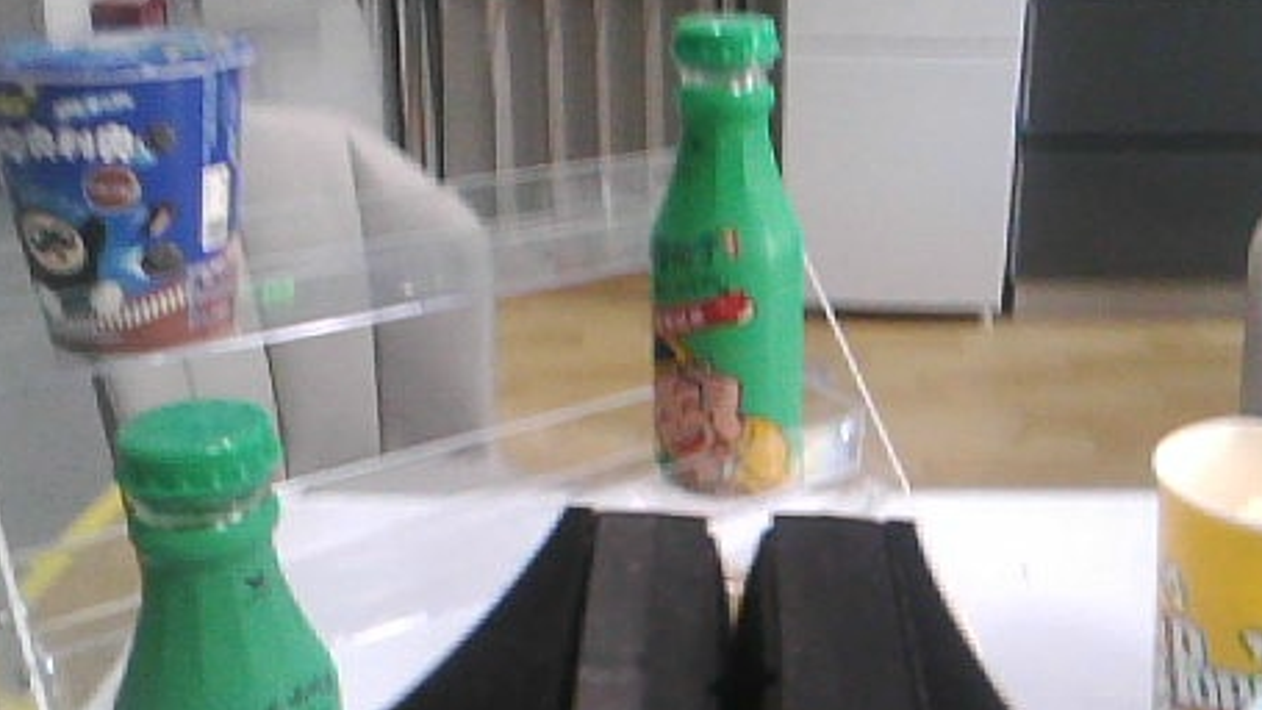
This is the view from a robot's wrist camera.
Width across the green bottle located at 728,245, please. (Unit: cm) Just the number.
6.1

How long would the green bottle located at 728,245 be if I held it up to a ruler? (Unit: cm) Just the number.
19.8

please estimate depth for the green bottle located at 728,245
(Unit: cm) Just the number.
54.4

